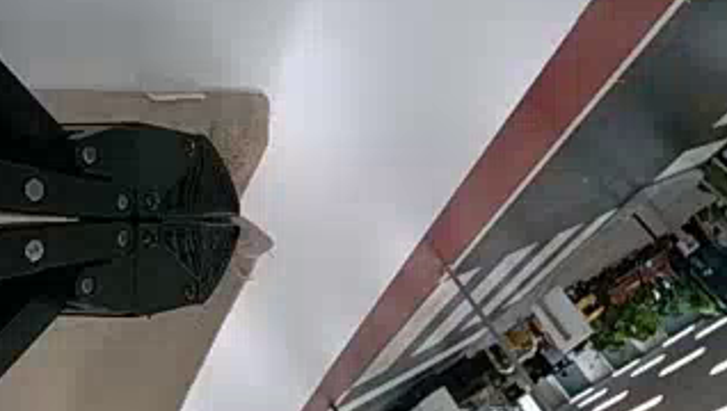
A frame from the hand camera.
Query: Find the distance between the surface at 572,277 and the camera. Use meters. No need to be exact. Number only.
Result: 9.0
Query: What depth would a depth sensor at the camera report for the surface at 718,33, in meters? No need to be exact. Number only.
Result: 3.1
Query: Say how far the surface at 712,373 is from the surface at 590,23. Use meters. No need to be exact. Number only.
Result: 8.1
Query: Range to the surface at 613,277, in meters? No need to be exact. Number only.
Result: 11.2
